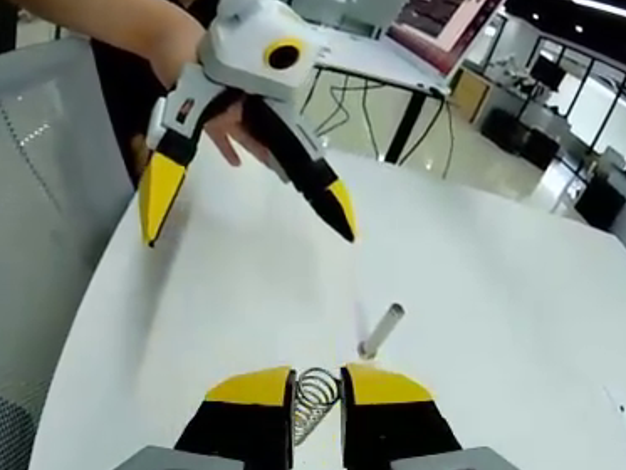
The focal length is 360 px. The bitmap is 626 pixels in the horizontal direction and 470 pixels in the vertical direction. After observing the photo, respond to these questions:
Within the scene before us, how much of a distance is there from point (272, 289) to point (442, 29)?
1.924 ft

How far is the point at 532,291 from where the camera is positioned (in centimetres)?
43.5

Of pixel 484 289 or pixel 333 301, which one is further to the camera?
pixel 484 289

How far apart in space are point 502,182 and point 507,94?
72.72 inches

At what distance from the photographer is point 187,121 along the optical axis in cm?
20.2

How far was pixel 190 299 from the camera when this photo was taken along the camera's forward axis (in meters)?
0.27

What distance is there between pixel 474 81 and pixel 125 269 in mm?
5319

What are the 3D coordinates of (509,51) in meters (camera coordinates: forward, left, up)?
(4.644, -3.265, 2.972)

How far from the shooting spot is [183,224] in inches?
13.13

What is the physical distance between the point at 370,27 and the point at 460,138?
2.21 metres

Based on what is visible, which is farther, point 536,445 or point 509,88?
point 509,88

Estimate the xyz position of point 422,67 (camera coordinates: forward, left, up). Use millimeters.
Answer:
(598, -208, 313)

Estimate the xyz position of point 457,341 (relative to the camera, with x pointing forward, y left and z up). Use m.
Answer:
(0.320, -0.142, -0.106)

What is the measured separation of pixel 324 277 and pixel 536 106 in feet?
17.55

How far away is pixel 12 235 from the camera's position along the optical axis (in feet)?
0.63

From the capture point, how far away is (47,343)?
0.20 m

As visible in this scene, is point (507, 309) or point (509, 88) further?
point (509, 88)

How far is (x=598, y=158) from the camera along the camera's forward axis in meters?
3.82

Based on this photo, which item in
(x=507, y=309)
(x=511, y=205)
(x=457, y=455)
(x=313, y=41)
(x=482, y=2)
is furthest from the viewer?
(x=511, y=205)

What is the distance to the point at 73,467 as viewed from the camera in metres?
0.14

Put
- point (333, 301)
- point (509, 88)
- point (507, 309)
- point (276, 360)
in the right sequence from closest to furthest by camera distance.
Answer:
point (276, 360), point (333, 301), point (507, 309), point (509, 88)

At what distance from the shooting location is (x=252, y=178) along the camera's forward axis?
1.427 ft

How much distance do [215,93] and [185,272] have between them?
151mm
